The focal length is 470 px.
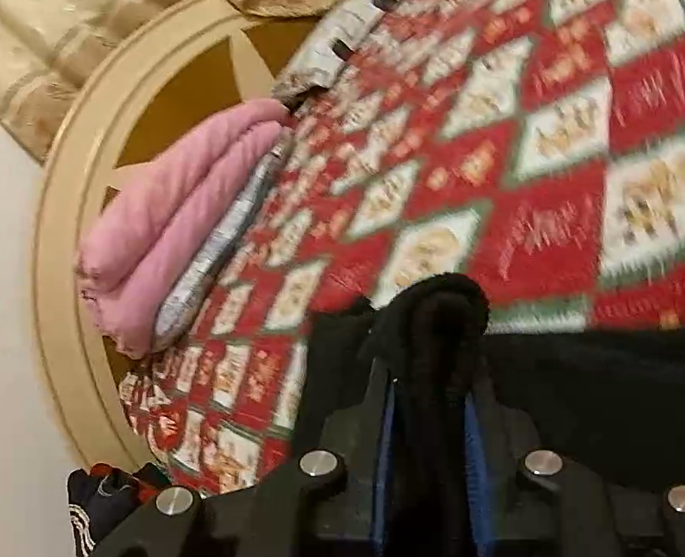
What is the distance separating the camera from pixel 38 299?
3.278ft

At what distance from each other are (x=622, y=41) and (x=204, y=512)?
395 mm

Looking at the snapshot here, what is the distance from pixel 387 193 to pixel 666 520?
16.26 inches

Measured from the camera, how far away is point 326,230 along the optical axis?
20.71 inches

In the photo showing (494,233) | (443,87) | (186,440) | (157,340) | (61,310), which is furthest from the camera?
(61,310)

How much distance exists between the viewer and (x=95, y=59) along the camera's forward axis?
3.732ft

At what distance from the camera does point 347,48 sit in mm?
1147

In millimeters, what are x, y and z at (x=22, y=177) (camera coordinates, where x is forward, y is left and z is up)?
(1033, 873, 246)

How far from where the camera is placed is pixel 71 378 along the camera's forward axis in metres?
1.014

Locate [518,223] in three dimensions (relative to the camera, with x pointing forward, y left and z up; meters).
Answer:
(0.276, -0.108, 0.034)

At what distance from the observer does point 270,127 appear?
0.952m

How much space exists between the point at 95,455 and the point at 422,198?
1069 millimetres

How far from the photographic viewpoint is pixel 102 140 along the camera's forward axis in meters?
1.115

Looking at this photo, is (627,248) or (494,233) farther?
(494,233)

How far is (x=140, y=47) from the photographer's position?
1.181 metres

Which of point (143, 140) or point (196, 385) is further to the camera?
point (143, 140)

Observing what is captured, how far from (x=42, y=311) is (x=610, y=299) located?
1.192 meters

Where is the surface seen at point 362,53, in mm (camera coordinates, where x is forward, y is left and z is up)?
(1107, -35, 570)

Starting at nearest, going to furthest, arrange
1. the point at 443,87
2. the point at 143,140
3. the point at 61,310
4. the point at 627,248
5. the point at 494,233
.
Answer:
1. the point at 627,248
2. the point at 494,233
3. the point at 443,87
4. the point at 61,310
5. the point at 143,140

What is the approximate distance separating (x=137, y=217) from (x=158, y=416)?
0.349 m

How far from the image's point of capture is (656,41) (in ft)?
0.831

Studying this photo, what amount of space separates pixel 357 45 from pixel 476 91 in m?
0.860

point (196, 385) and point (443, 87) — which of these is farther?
point (196, 385)
